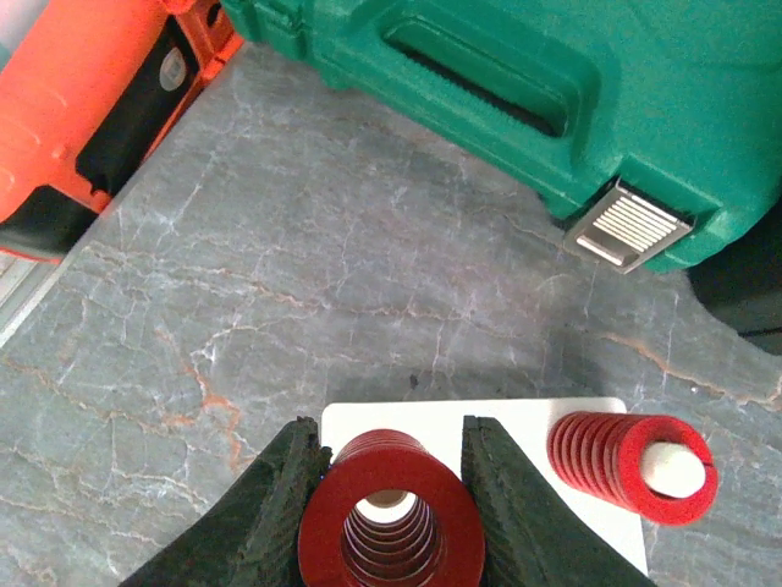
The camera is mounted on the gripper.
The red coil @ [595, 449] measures 0.028 meters across.
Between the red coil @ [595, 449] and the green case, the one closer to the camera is the red coil.
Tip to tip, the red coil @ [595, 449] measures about 0.056 meters.
